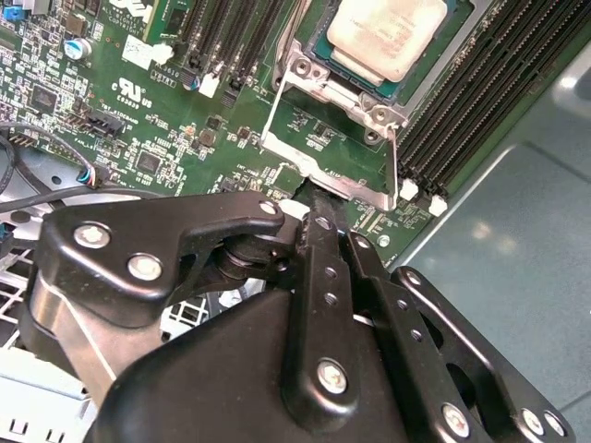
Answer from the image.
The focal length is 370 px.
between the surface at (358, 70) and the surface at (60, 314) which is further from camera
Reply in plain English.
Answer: The surface at (358, 70) is further.
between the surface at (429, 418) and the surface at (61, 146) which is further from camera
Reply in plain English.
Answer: The surface at (61, 146) is further.
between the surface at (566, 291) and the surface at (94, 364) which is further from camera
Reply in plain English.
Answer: The surface at (566, 291) is further.
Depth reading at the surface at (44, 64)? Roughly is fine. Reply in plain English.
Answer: I'd say 18 cm.
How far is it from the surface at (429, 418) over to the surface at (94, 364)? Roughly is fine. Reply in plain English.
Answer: 6 cm
